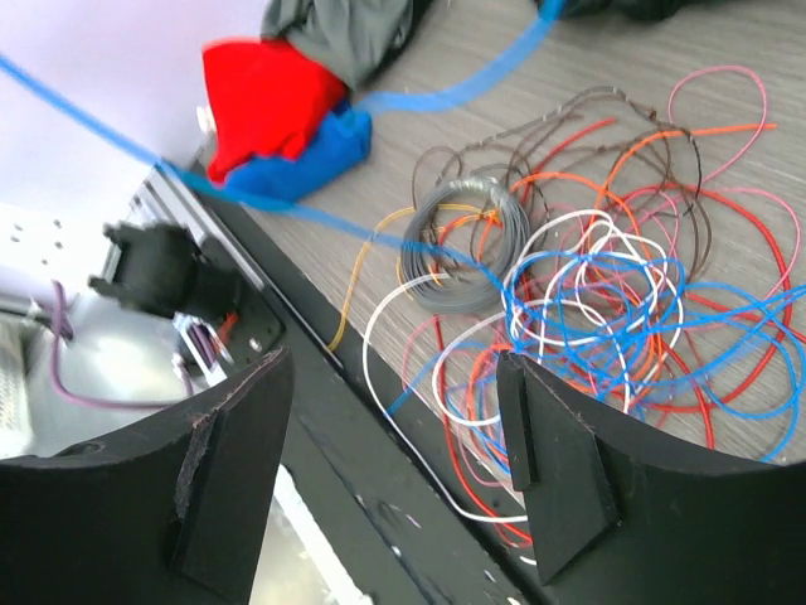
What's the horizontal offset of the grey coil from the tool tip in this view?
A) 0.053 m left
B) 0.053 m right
B) 0.053 m right
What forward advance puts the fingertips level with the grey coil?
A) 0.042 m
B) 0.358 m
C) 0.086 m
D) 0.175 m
D) 0.175 m
